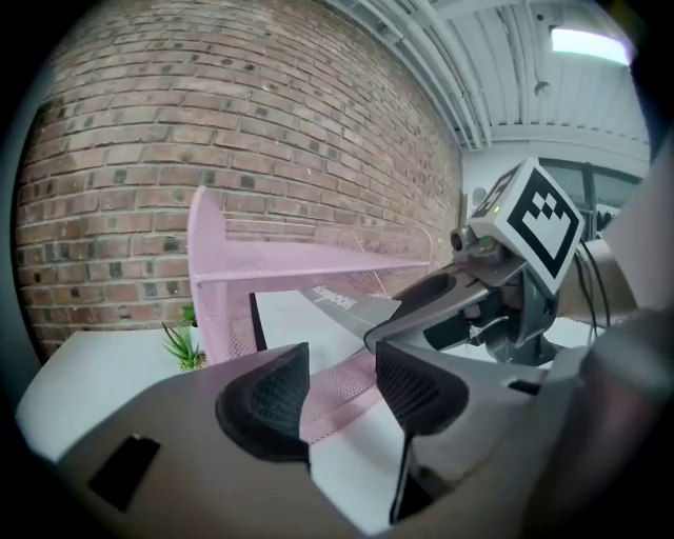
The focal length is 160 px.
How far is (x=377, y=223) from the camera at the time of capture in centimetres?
74.2

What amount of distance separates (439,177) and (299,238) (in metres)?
1.430

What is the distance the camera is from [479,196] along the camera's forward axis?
5.008 feet

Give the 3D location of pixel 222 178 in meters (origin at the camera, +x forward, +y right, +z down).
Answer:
(0.330, -0.304, -0.231)

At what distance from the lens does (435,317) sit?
9.3 centimetres

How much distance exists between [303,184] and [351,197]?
0.211 m

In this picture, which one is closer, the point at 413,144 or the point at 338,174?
the point at 338,174

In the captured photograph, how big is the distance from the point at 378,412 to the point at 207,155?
2.184 ft

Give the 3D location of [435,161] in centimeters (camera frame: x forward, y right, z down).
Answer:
(109.0, 82.6, -89.8)

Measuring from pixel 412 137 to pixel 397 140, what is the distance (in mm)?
226

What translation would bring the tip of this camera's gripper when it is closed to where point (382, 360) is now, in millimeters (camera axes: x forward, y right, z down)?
(-26, 18, 2)

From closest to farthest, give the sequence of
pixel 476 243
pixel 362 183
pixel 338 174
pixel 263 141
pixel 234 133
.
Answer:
pixel 476 243 → pixel 234 133 → pixel 263 141 → pixel 338 174 → pixel 362 183

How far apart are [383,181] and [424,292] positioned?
73.1cm

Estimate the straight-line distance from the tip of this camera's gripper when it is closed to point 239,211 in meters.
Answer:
0.437

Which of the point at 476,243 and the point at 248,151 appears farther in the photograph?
the point at 248,151

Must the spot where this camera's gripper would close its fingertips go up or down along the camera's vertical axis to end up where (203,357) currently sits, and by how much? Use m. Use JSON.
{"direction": "down", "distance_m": 0.103}

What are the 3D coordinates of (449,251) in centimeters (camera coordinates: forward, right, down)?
(166.2, 130.8, -18.1)

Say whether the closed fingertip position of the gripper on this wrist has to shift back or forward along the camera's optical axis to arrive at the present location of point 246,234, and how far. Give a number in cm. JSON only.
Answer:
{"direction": "forward", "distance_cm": 29.4}

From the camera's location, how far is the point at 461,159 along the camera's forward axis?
5.694ft

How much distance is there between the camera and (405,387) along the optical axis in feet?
0.199

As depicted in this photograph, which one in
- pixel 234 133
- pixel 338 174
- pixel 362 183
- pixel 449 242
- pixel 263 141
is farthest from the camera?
pixel 449 242

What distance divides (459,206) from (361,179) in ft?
6.490

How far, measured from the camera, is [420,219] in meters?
1.036

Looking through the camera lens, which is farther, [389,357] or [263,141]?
[263,141]

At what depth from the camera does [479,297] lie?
0.079 meters

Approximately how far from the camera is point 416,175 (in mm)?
908

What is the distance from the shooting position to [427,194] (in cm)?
104.5
